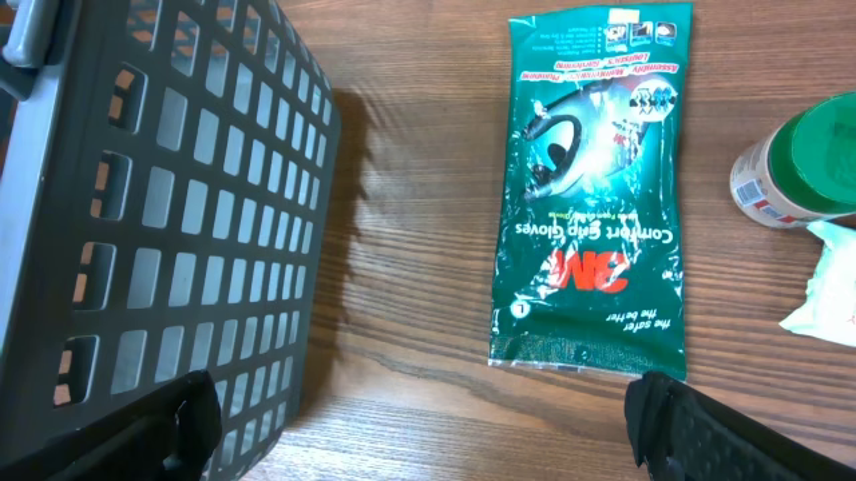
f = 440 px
The hand-frame displacement from the fingertips to the grey basket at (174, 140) is 11.6 centimetres to the left, 2.7 centimetres up and 12.6 centimetres forward.
To center on the packet at (590, 265), the arm must translate right.
Along the camera's viewing axis, the packet at (590, 265) is 33.1 centimetres out.
